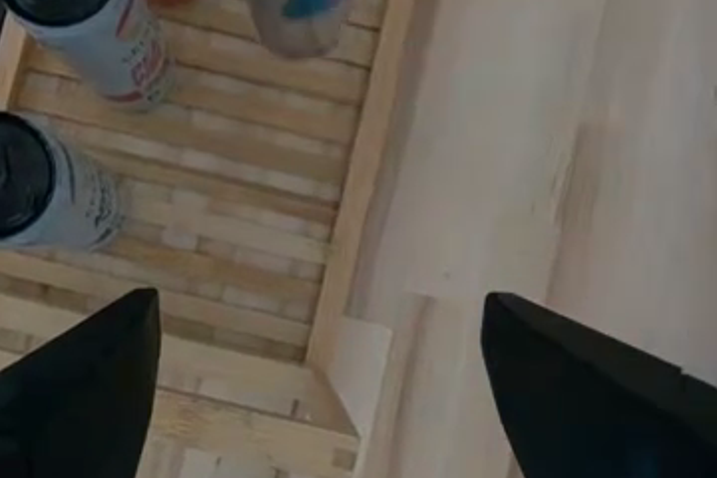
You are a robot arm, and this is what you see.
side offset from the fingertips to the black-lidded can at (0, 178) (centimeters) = left 12.5
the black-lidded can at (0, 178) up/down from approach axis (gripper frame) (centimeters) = down 2.1
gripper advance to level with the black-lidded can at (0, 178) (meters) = 0.157
